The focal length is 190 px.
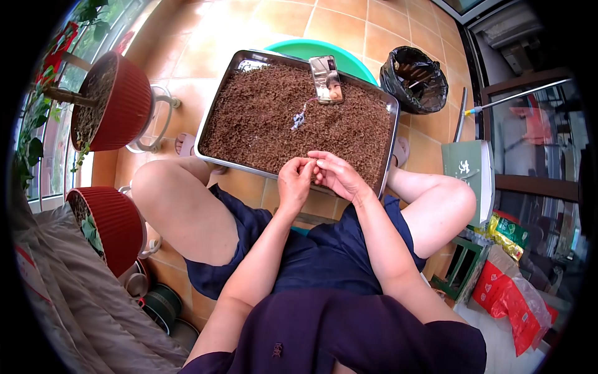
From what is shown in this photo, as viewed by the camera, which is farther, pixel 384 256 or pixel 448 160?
pixel 448 160

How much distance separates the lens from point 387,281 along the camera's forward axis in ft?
1.132

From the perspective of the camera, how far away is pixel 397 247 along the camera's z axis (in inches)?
14.04

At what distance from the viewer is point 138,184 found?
0.811 ft

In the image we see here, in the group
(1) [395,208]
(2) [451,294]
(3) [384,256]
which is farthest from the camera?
(2) [451,294]

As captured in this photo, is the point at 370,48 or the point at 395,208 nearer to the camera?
the point at 395,208

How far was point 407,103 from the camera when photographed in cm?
52.2

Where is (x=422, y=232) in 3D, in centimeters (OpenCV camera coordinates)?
(27.7, 9.3, 36.8)

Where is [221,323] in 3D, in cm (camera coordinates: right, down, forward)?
(-12.4, 20.5, 22.8)

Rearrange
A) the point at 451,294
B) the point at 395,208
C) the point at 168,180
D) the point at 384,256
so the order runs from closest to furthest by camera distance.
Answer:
the point at 168,180 → the point at 384,256 → the point at 395,208 → the point at 451,294

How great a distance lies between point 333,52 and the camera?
1.787 ft

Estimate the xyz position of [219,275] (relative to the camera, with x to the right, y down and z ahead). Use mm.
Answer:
(-157, 161, 319)

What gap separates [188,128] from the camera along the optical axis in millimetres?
699

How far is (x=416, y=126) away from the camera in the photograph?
785 millimetres

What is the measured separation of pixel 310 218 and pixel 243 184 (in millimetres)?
292

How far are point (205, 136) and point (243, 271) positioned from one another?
0.398 metres

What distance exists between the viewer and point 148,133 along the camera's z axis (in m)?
0.648

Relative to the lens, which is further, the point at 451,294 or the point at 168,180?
the point at 451,294

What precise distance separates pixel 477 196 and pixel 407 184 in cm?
46.8

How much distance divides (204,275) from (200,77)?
2.745ft

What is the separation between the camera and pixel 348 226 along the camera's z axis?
19.13 inches

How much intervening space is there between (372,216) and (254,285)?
0.284m

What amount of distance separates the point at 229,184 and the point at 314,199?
1.100 feet
